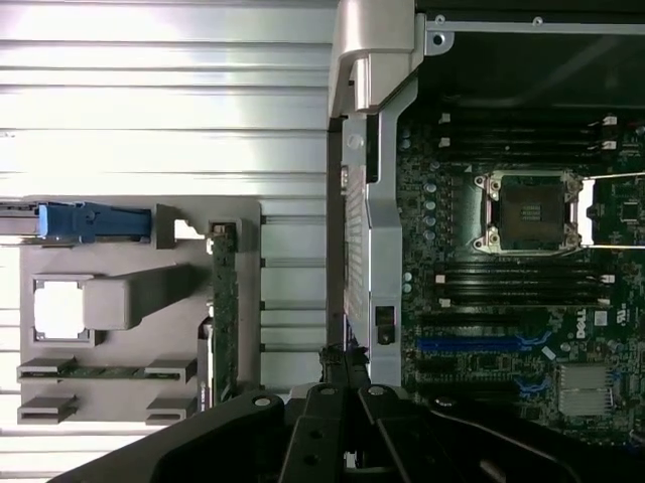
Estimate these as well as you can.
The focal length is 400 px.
proximity winner the surface at (35, 354) vs the surface at (368, 90)	surface at (368, 90)
proximity winner the surface at (477, 348) vs the surface at (213, 337)	surface at (213, 337)
the surface at (158, 254) depth (m)	0.36
camera-to-surface at (40, 461) distance (m)	0.37
Distance (the surface at (158, 254), the surface at (368, 90)) (m)	0.25
true distance the surface at (40, 461) to the surface at (35, 354) (m)	0.11
